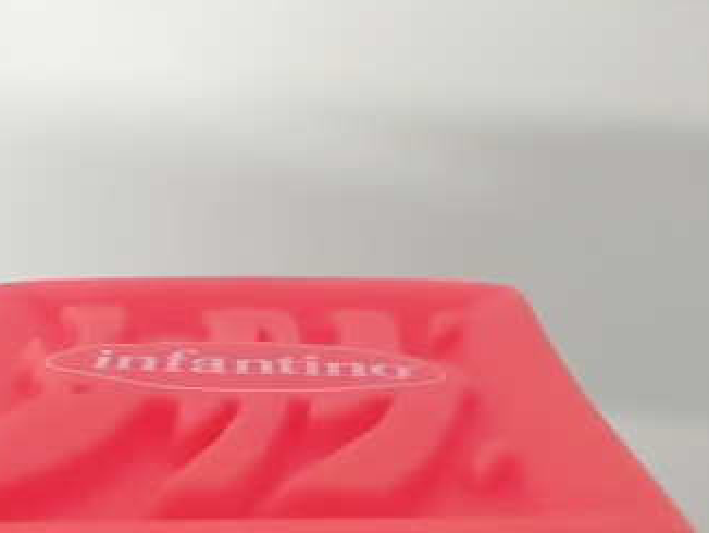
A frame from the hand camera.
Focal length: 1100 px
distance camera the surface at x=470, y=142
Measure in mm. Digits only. 211
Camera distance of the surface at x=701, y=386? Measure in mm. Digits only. 227
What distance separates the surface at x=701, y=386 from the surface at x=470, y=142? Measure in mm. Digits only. 69
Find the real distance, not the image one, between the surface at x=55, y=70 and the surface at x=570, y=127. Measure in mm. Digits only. 97
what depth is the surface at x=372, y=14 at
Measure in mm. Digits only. 204
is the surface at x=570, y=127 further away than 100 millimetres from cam yes
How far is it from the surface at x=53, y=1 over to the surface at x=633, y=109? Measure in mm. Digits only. 109
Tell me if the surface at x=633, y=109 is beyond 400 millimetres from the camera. no
